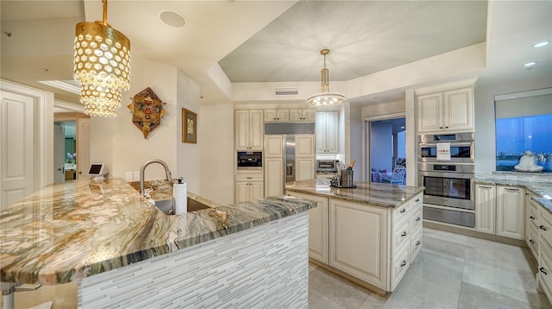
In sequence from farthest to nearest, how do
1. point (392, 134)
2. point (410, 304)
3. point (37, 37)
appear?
point (392, 134), point (37, 37), point (410, 304)

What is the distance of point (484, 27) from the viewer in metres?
2.46

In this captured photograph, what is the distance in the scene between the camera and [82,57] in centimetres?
122

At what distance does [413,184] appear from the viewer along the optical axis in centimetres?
365

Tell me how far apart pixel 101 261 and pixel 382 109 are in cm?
517

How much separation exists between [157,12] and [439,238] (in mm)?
4369

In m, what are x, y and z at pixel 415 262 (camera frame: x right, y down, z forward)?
(1.61, 1.25, 2.42)

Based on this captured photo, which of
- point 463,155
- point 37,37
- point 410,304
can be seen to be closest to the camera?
point 410,304

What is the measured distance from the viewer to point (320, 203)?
7.34ft

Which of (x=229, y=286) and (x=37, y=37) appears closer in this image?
(x=229, y=286)

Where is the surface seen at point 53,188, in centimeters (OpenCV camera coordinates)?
(-200, 31, 188)

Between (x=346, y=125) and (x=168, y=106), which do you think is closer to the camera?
(x=168, y=106)

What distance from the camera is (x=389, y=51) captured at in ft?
9.91

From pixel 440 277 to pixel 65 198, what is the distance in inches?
132

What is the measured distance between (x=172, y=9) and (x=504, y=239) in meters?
4.84

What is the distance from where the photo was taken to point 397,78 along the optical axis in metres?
3.60

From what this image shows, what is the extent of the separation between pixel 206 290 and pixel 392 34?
3.19 metres

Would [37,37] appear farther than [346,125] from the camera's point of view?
No

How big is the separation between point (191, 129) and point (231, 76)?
1.52 m

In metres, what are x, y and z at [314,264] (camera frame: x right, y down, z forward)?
(0.44, 1.26, 2.39)

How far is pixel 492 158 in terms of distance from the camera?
3.50 meters

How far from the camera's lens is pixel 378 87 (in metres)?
3.84

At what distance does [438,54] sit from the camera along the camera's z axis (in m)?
3.17
